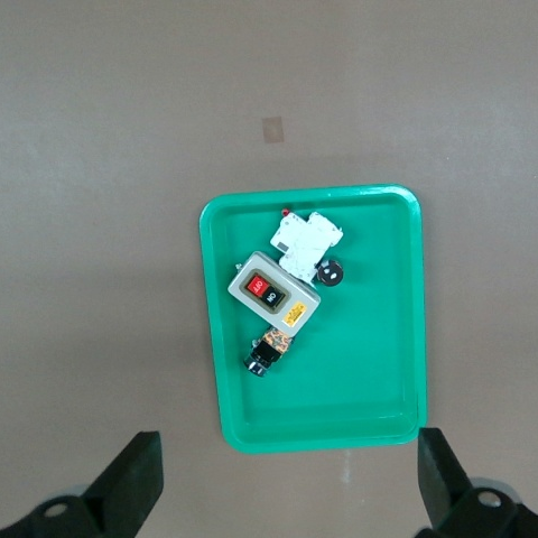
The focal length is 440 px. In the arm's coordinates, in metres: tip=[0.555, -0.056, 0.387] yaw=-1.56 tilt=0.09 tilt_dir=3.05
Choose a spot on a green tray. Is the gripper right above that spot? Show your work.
Green tray: pixel (346, 387)
Spot straight below the gripper: (313, 273)
Gap right in the image: about 0.040 m
Gap up in the image: about -0.160 m
Image right, in the arm's axes = (cos(yaw), sin(yaw)) = (cos(-1.56), sin(-1.56)) = (0.011, -1.000)
Image up, in the arm's axes = (-sin(yaw), cos(yaw)) = (1.000, 0.011)
Move = gap right * image right + gap up * image up = 0.040 * (0.011, -1.000) + (-0.160) * (1.000, 0.011) = (-0.160, -0.042) m
Target = tip + move = (0.555, -0.056) + (-0.160, -0.042) = (0.395, -0.098) m
Distance to move = sqrt((-0.160)^2 + (-0.042)^2) = 0.165 m
Lined up (within 0.02 m)? 0.165 >= 0.02, so no
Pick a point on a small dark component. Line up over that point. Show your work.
Small dark component: pixel (330, 275)
Spot straight below the gripper: (313, 273)
Gap right in the image: about 0.019 m
Gap up in the image: about 0.000 m
Image right, in the arm's axes = (cos(yaw), sin(yaw)) = (cos(-1.56), sin(-1.56)) = (0.011, -1.000)
Image up, in the arm's axes = (-sin(yaw), cos(yaw)) = (1.000, 0.011)
Move = gap right * image right + gap up * image up = 0.019 * (0.011, -1.000) + 0.000 * (1.000, 0.011) = (0.000, -0.019) m
Target = tip + move = (0.555, -0.056) + (0.000, -0.019) = (0.555, -0.075) m
Distance to move = sqrt(0.000^2 + (-0.019)^2) = 0.019 m
Lined up already (within 0.02 m)? 0.019 < 0.02, so yes
